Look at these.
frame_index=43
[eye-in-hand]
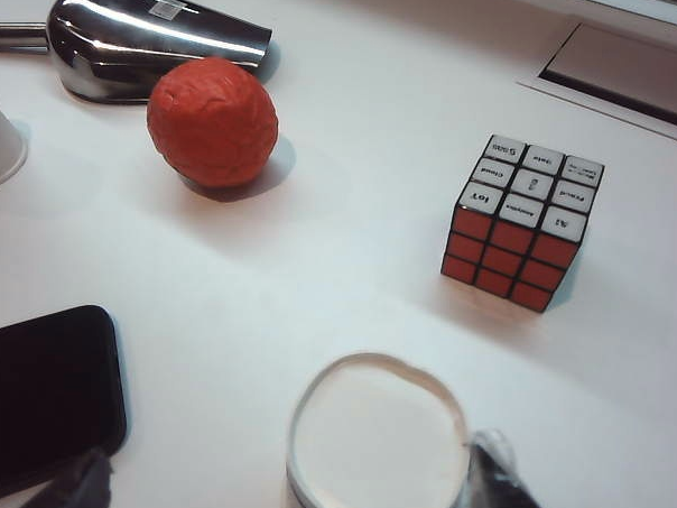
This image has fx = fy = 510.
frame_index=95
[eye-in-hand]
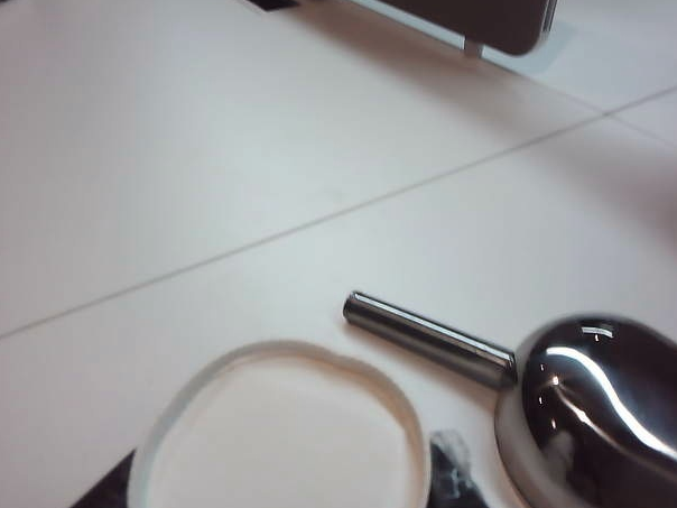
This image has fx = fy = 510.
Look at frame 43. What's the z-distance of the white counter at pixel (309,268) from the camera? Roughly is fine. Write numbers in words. two hundred eighty-nine millimetres
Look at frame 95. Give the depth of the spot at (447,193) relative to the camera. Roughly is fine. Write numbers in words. four hundred twenty-four millimetres
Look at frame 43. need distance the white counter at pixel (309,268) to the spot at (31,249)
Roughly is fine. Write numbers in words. one hundred sixty-four millimetres
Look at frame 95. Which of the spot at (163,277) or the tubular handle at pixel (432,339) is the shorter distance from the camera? the tubular handle at pixel (432,339)
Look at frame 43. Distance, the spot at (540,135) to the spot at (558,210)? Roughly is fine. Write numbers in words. one hundred thirty-eight millimetres
